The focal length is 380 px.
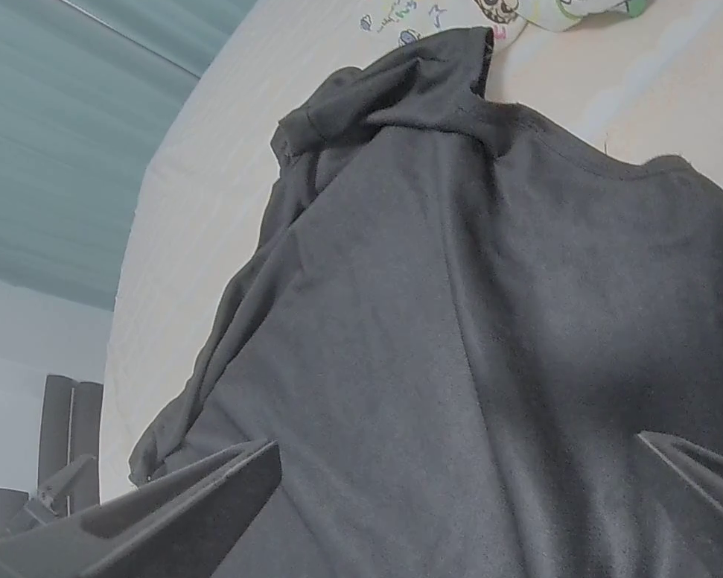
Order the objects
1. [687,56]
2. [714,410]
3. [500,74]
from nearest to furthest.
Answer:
[714,410] < [687,56] < [500,74]

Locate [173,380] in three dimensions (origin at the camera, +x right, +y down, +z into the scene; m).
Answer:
(-0.240, 0.117, 0.478)

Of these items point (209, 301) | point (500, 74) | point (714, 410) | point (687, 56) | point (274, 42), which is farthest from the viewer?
point (274, 42)

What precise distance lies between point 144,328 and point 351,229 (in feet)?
1.854

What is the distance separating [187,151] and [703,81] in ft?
3.040

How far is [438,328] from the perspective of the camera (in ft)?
0.621

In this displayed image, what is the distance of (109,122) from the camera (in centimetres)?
147.4

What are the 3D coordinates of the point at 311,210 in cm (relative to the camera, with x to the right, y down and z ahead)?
(-3.8, -5.7, 28.5)

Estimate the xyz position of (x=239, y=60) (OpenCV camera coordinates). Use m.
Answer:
(-0.291, -0.495, 0.776)

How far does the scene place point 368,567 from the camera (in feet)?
0.604

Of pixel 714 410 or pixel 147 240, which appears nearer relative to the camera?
pixel 714 410

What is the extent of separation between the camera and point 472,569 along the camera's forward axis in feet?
0.472

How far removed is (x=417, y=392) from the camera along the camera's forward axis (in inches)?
7.54

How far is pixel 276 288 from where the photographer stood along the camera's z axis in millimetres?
313

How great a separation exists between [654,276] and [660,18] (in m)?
0.148

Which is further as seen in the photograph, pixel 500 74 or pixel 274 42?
pixel 274 42

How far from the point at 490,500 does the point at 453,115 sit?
0.187m

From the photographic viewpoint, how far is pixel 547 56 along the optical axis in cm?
18.4

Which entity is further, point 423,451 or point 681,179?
point 423,451

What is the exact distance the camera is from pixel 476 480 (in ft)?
0.506

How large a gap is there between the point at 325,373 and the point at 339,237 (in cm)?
9.2

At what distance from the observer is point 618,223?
5.24 inches

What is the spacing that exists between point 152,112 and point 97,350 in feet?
4.840
